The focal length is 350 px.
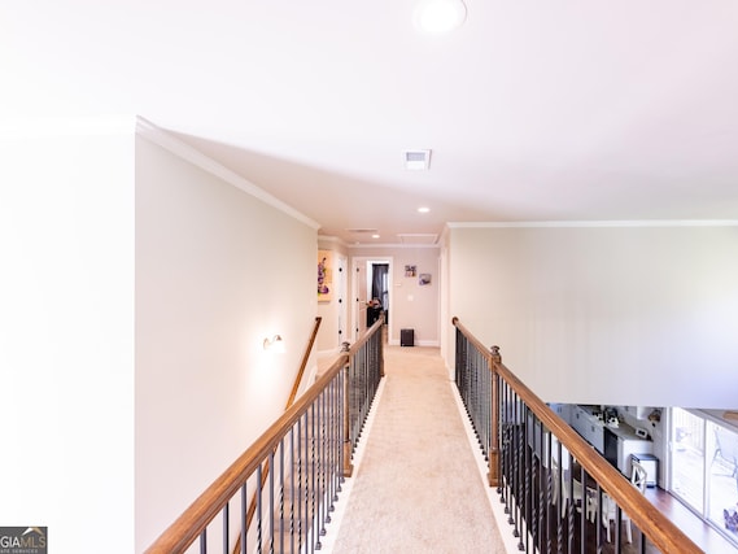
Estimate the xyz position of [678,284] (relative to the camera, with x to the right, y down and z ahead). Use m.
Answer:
(4.47, 0.11, 4.85)

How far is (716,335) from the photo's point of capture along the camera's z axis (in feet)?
15.7

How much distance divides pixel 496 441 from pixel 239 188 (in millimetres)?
2956

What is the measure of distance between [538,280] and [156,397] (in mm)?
4922

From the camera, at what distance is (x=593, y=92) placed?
1.54 meters

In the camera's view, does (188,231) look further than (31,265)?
Yes

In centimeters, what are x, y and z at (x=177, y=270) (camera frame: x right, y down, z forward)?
(-125, -4, 232)

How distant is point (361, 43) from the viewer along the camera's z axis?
128cm

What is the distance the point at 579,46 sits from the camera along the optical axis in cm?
124

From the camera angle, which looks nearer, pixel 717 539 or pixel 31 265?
pixel 31 265

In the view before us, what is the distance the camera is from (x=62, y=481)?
6.34 feet

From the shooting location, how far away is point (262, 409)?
367 centimetres

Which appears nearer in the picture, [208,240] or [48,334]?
[48,334]

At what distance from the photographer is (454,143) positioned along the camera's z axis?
2170 mm

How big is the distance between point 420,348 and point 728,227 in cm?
533

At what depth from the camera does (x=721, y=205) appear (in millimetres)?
3793

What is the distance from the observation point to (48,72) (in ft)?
4.95

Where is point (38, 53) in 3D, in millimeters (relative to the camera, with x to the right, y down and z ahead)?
(-1275, -863, 1391)

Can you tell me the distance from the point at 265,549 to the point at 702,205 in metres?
6.03

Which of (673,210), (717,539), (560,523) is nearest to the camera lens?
(560,523)

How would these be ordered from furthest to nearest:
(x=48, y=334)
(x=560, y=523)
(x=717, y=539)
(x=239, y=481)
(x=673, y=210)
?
1. (x=717, y=539)
2. (x=673, y=210)
3. (x=48, y=334)
4. (x=560, y=523)
5. (x=239, y=481)

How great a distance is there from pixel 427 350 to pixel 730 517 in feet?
18.1

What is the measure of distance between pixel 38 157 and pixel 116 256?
2.33 ft
